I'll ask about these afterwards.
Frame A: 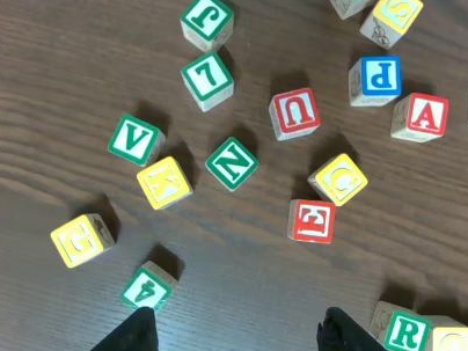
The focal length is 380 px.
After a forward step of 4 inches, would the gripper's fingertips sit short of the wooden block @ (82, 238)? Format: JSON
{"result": true}
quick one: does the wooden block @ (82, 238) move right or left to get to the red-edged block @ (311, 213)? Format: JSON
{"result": "right"}
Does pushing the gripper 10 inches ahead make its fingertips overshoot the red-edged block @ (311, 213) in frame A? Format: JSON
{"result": true}
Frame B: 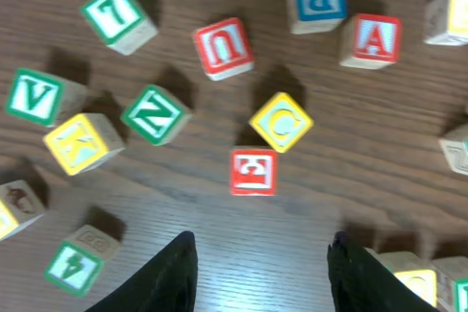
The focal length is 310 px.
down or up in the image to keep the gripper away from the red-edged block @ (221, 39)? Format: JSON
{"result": "down"}
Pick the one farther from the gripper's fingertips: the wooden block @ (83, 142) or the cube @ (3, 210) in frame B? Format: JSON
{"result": "cube"}
